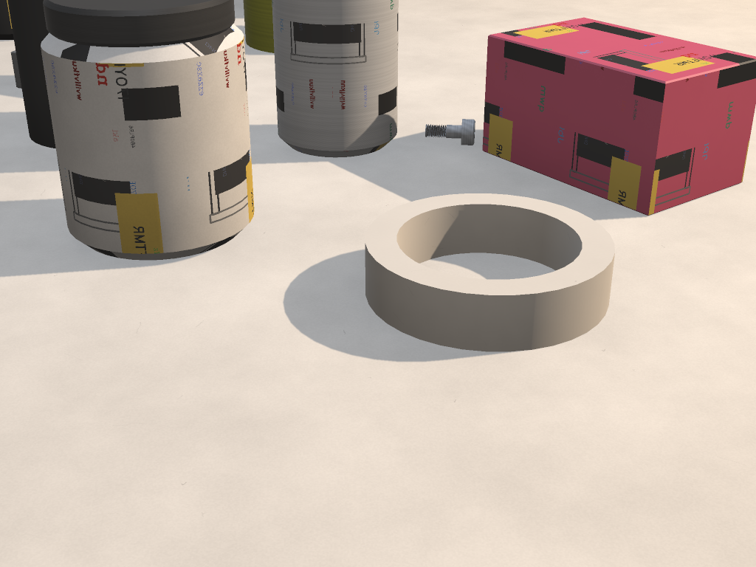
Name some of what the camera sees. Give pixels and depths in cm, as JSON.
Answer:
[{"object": "jar", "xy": [150, 124], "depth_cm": 41.9}]

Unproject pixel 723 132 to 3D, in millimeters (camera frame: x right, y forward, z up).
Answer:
(176, 511, 77)

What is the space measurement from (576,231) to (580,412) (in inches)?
4.05

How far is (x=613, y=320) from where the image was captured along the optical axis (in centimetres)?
40.3

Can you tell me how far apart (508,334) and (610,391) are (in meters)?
0.044

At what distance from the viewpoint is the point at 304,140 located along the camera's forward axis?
570mm

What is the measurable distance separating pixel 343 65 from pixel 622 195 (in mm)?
165

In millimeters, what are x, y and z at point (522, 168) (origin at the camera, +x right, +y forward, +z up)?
(80, 560, 64)

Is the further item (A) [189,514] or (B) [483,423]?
(B) [483,423]

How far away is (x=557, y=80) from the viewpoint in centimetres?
52.3

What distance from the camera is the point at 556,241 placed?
43.8 cm

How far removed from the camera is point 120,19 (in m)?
0.403

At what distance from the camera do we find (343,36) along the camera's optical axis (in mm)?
540

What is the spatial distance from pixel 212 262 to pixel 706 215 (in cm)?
24.4

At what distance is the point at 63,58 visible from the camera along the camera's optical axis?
0.415 m

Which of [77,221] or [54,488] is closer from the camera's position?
[54,488]

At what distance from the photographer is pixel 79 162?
434 millimetres

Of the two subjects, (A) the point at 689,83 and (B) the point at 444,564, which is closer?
(B) the point at 444,564
